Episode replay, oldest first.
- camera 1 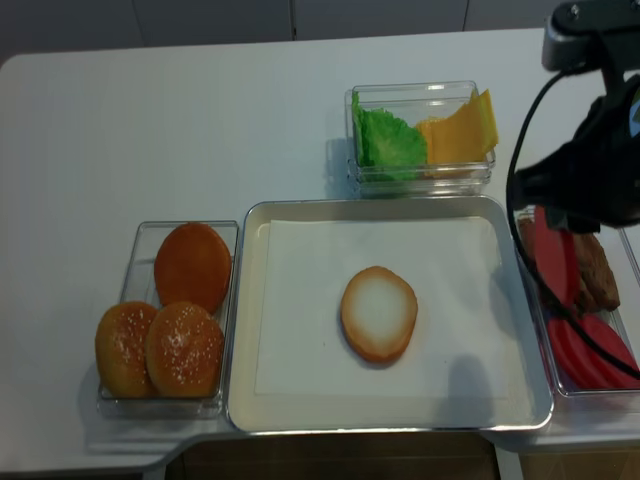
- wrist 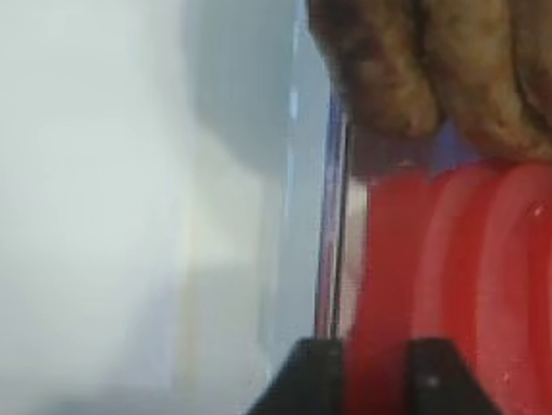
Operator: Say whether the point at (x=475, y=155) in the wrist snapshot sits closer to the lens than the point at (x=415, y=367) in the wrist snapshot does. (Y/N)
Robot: N.
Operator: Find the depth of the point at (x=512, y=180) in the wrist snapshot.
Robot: Roughly 8.5 inches.
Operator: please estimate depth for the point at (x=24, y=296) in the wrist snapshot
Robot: Roughly 9.7 inches.
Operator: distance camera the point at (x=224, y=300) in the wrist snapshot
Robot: Roughly 9.9 inches.
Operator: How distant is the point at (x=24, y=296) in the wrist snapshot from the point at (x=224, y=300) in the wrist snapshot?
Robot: Roughly 2.0 inches.
